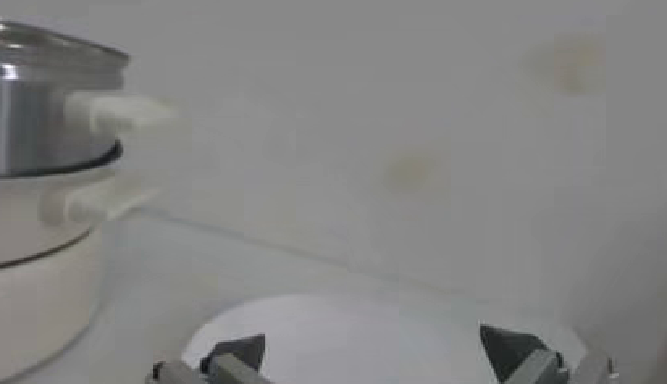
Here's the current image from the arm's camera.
How far away from the viewer does the plate seen at (317, 323) sit (cm)? Leave out the unit.
50.6
How far away from the viewer does point (617, 204) sit (cm)? Leave out the unit.
65.1
How far away from the viewer does point (204, 334) sit (cm)? Leave out the unit.
41.9
How far away from the viewer does point (97, 357) sit (cm)? Leave out the unit.
40.8
How far away from the viewer does point (498, 196) sit (cm)? Leave out the unit.
66.8
How far away from the viewer does point (267, 246) sit (cm)? Leave out the unit.
71.4
